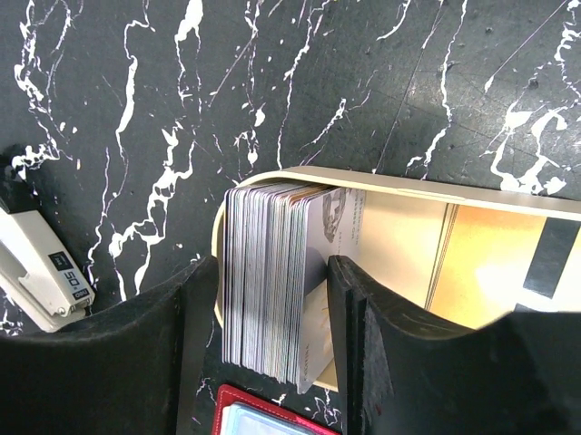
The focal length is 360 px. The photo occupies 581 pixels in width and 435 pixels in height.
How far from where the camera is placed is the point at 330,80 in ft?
0.59

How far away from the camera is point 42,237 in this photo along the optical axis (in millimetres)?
264

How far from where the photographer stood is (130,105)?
22.6cm

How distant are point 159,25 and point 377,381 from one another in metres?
0.22

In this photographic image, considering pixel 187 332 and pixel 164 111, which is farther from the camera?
pixel 164 111

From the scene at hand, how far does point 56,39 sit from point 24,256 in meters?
0.15

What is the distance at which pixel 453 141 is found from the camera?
166mm

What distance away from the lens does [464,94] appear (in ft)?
0.53

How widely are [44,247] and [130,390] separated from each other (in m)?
0.25

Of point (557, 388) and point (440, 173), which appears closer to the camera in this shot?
point (557, 388)

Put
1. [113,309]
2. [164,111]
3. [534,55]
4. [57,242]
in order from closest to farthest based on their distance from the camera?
[113,309], [534,55], [164,111], [57,242]

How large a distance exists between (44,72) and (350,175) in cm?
22.8

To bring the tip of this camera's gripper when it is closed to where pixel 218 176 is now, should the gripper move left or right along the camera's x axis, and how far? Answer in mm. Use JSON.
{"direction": "left", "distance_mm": 36}

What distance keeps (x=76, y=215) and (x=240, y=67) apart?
17.1 centimetres

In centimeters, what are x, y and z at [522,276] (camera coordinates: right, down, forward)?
(10.8, 2.6, 16.5)

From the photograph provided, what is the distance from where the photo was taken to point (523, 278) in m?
0.17

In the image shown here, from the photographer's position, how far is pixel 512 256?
6.43 inches

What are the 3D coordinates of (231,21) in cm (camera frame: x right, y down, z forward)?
(-3.2, -10.7, 19.0)

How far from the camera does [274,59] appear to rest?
18.7cm

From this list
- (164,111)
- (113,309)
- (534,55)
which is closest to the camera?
(113,309)

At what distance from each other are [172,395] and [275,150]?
14.1cm

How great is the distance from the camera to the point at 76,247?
27.5 centimetres

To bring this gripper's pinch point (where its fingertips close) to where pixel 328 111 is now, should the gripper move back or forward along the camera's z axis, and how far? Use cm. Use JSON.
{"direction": "forward", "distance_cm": 3.4}

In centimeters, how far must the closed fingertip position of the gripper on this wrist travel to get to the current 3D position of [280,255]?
0.7

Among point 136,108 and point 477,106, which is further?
point 136,108

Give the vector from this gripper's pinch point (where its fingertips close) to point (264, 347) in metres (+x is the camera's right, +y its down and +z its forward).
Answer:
(-0.003, 0.038, 0.005)

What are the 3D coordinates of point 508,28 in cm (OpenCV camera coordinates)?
(9.2, -8.1, 14.9)
